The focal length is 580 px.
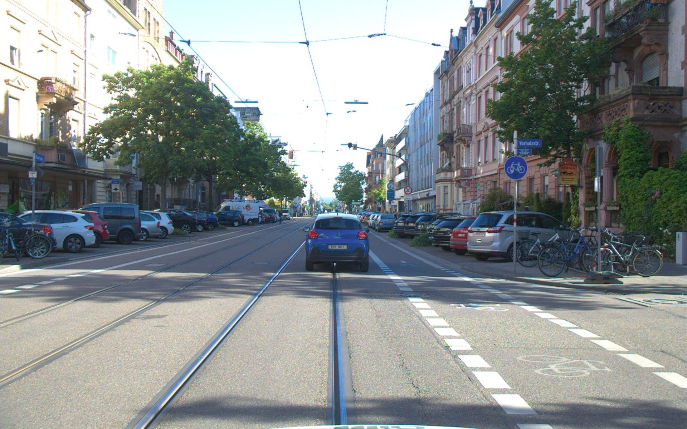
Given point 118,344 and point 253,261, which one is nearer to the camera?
point 118,344

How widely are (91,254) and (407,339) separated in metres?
16.9

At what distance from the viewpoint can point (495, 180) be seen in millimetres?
45775

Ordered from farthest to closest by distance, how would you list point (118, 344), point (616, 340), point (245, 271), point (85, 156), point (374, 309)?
1. point (85, 156)
2. point (245, 271)
3. point (374, 309)
4. point (616, 340)
5. point (118, 344)

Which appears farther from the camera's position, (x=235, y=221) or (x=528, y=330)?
(x=235, y=221)

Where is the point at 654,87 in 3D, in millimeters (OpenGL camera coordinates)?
(13416, 5185, -25387)

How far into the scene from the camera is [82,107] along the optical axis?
38926mm

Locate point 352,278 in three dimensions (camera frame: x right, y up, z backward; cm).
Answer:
(8, -152, -1354)

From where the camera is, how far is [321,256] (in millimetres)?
14641

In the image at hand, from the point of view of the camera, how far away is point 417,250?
2620cm

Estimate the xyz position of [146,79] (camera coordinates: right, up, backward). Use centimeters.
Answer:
(-1206, 747, -3445)

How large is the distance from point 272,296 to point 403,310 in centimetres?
269

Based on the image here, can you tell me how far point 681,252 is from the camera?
17.1m

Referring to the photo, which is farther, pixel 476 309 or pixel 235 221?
pixel 235 221

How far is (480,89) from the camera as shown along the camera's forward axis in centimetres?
4984

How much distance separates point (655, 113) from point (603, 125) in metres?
2.34

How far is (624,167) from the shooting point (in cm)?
2057

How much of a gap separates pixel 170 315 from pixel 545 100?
1975cm

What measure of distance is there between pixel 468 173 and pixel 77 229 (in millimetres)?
38216

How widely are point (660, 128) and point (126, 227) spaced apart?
22486 millimetres

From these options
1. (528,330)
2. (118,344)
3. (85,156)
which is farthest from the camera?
(85,156)

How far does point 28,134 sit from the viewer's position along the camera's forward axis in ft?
106

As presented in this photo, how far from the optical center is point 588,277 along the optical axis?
535 inches
